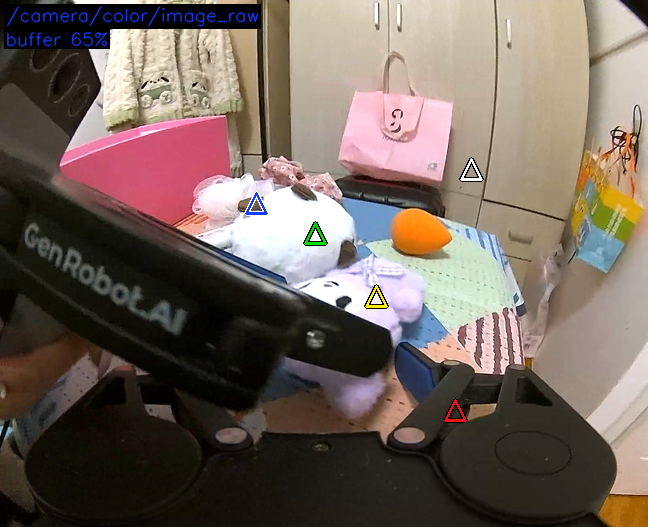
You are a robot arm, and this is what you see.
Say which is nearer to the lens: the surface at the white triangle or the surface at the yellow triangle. The surface at the yellow triangle is closest.
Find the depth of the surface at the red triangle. It's about 7.0 centimeters away.
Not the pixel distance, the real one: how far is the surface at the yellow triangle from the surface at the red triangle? About 8.9 centimeters, straight-line.
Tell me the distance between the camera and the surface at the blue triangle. 18.9 centimeters, roughly.
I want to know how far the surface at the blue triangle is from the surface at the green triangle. approx 4.5 centimeters
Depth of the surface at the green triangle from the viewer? Around 17.8 centimeters.
